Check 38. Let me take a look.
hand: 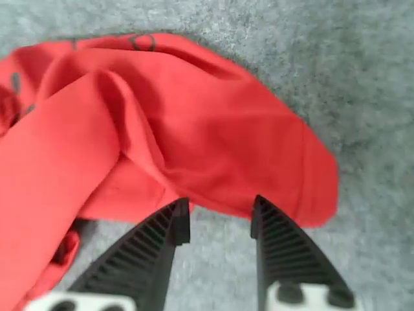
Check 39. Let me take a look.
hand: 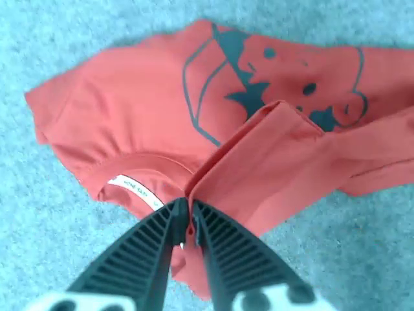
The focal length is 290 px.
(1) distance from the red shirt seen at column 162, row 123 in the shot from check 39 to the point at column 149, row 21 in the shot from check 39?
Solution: Roughly 94 mm.
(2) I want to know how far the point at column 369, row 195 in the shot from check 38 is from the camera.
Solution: The camera is 149 mm from the point at column 369, row 195 in the shot from check 38.
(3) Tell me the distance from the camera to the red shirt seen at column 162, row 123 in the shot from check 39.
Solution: Depth: 222 mm.
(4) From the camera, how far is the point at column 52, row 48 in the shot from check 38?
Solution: That's 169 mm.
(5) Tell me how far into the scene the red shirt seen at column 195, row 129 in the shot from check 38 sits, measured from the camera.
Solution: 143 mm, roughly.
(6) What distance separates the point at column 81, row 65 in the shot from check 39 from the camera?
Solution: Its depth is about 245 mm.
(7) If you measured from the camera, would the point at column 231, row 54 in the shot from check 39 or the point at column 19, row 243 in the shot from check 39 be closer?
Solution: The point at column 231, row 54 in the shot from check 39, I think.
